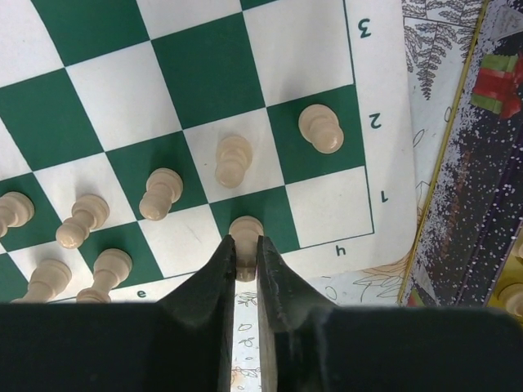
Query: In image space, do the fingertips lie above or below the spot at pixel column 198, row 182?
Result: below
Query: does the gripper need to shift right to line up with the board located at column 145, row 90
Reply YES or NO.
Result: NO
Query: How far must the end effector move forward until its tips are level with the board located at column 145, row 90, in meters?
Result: 0.045
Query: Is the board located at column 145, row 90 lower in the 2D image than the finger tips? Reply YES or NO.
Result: NO
